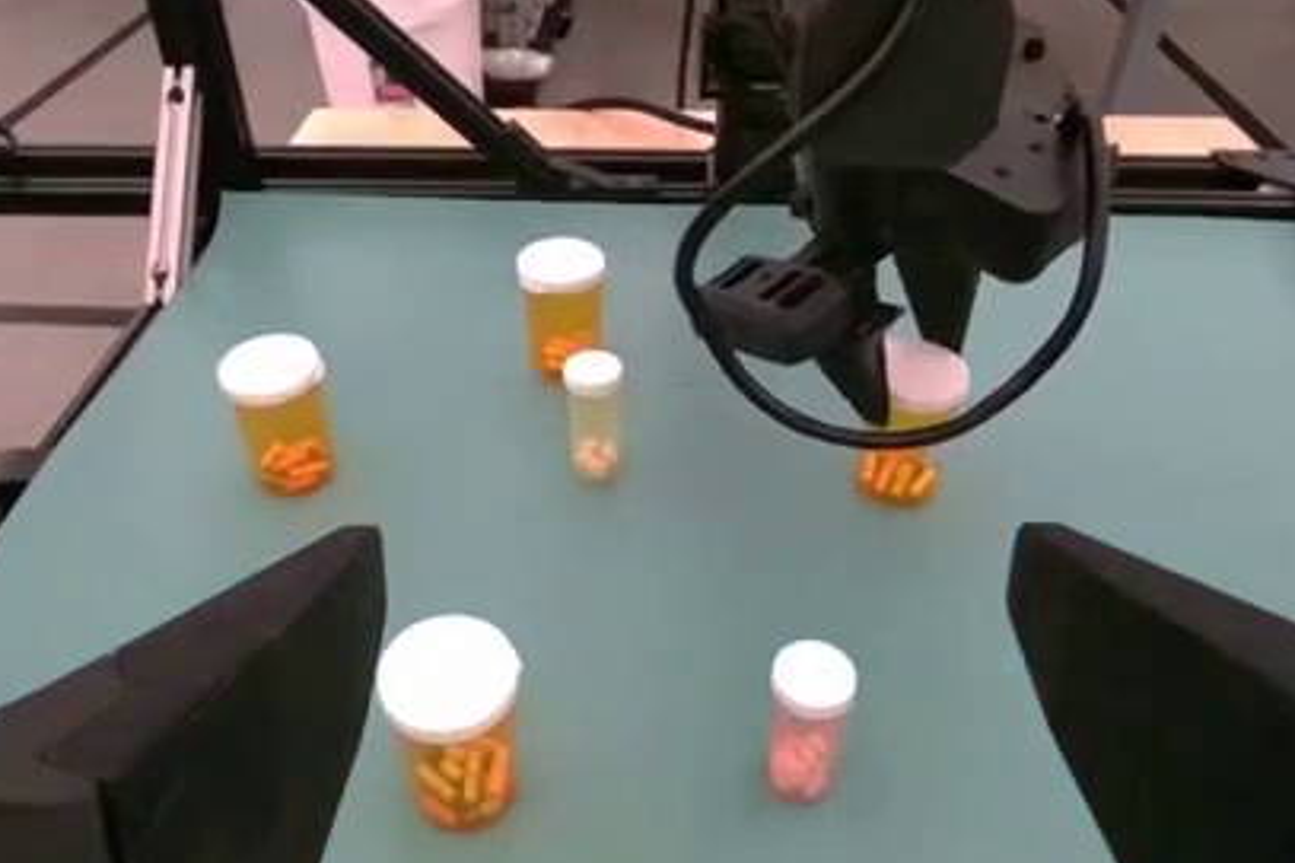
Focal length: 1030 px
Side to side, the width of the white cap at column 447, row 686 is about 4.3 centimeters.
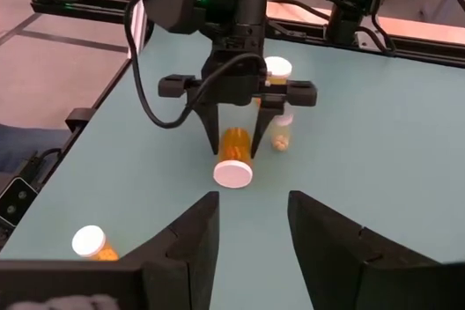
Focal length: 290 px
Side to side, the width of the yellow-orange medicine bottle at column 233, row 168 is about 3.7 centimeters.
